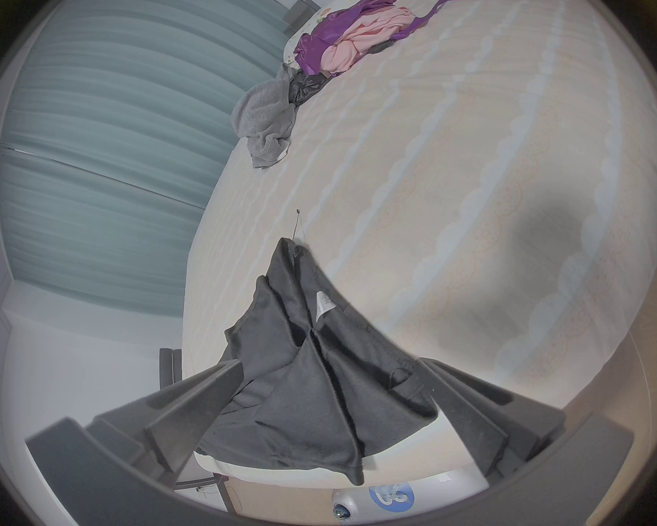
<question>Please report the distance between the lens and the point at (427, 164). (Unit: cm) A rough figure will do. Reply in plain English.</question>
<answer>14 centimetres from the camera.</answer>
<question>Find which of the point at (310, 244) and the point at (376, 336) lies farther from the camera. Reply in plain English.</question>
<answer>The point at (310, 244), by depth.</answer>
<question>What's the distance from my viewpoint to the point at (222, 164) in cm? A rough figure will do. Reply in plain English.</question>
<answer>That's 128 centimetres.</answer>
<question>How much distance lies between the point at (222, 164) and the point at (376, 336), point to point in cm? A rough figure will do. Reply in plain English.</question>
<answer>~166 centimetres</answer>
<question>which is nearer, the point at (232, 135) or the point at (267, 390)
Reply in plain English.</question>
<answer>Should be the point at (267, 390).</answer>
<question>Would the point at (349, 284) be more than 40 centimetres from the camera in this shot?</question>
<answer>nope</answer>
